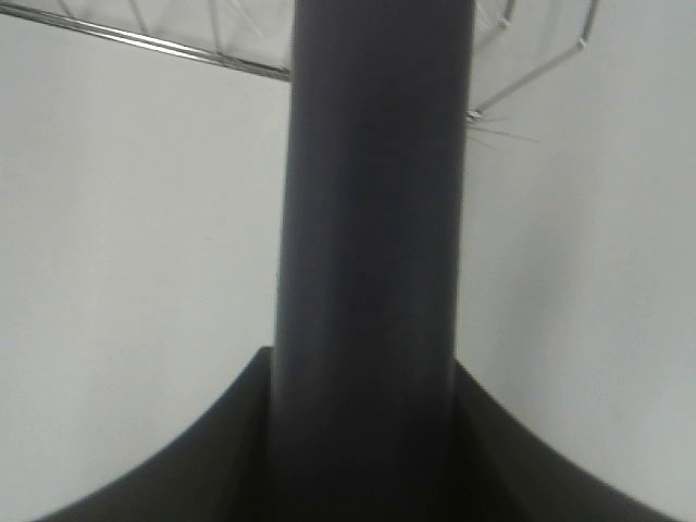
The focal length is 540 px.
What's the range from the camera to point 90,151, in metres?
0.287

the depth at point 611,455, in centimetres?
34.2

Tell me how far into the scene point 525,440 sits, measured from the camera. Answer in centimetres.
8.1

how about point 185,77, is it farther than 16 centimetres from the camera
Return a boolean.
true

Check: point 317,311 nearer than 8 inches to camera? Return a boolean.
true

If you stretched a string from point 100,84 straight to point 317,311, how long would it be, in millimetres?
243

